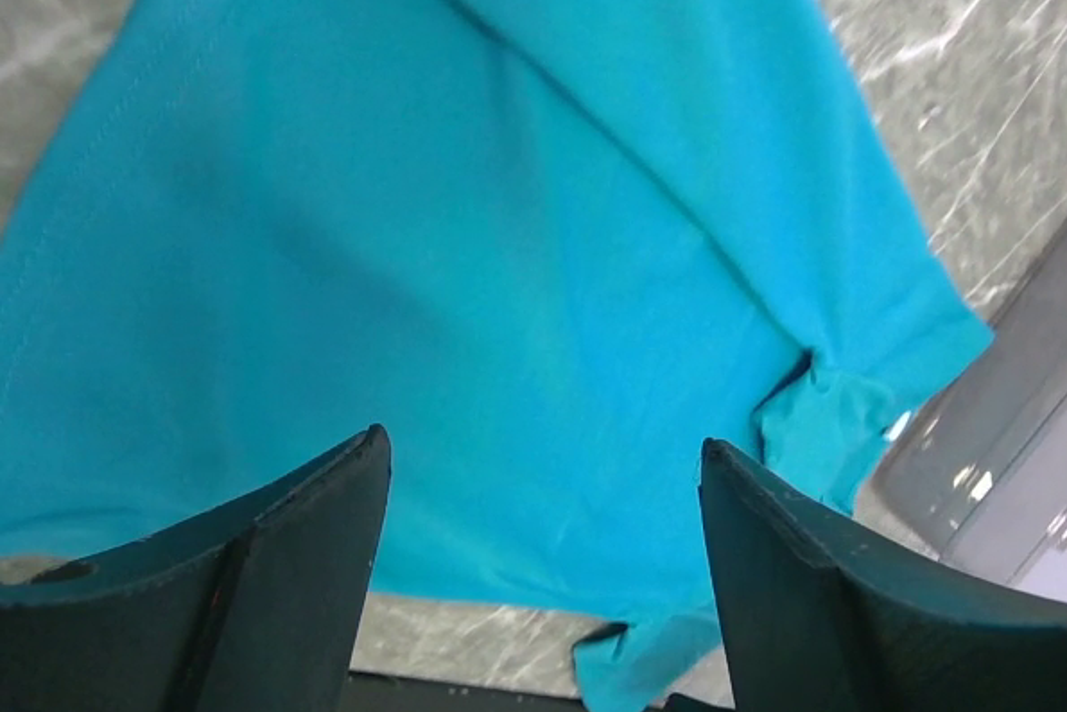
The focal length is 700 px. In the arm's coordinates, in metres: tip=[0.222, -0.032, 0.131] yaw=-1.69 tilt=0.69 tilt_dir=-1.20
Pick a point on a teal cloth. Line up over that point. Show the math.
Teal cloth: pixel (524, 201)
Where the gripper would land: (337, 253)
Error right in the image ≈ 0.072 m
Error up in the image ≈ 0.004 m
Image right, in the arm's axes = (cos(yaw), sin(yaw)) = (cos(-1.69), sin(-1.69)) = (-0.119, -0.993)
Image up, in the arm's axes = (-sin(yaw), cos(yaw)) = (0.993, -0.119)
Move = error right · image right + error up · image up = 0.072 · (-0.119, -0.993) + 0.004 · (0.993, -0.119) = (-0.005, -0.072) m
Goal = tip + move = (0.222, -0.032) + (-0.005, -0.072) = (0.217, -0.104) m
Length of the move = √((-0.005)² + (-0.072)²) = 0.072 m
Already lined up (within 0.02 m)? 0.072 ≥ 0.02, so no
